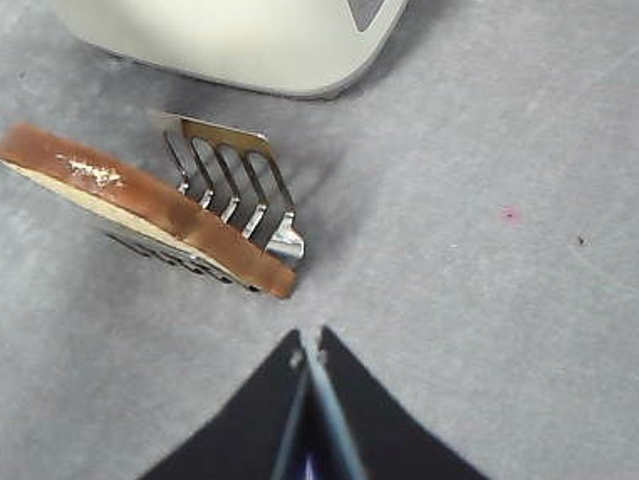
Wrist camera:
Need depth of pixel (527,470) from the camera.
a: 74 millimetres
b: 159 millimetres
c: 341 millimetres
c: 341 millimetres
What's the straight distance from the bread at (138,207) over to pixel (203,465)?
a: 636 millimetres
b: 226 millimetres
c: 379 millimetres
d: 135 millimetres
b: 226 millimetres
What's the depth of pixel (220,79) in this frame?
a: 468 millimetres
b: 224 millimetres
a: 468 millimetres
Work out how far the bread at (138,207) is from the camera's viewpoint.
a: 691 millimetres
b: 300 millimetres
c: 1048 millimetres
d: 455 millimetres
b: 300 millimetres
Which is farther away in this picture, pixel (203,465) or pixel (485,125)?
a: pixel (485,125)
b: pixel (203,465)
a: pixel (485,125)
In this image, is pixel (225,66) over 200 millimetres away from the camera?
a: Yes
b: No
a: Yes
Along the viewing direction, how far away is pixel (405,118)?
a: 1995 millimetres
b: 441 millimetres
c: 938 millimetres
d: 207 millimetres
b: 441 millimetres
